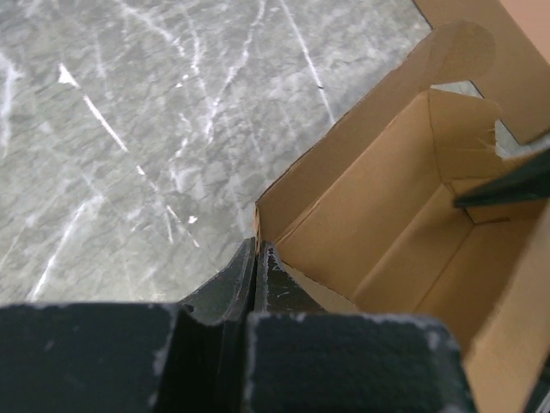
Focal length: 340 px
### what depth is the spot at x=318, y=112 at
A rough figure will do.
The depth is 30 cm.

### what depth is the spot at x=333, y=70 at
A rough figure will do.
The depth is 32 cm.

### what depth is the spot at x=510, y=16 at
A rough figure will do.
The depth is 29 cm.

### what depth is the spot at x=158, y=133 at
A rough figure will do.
The depth is 27 cm.

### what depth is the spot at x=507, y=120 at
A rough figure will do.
The depth is 33 cm.

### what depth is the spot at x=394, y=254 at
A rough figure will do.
The depth is 24 cm.

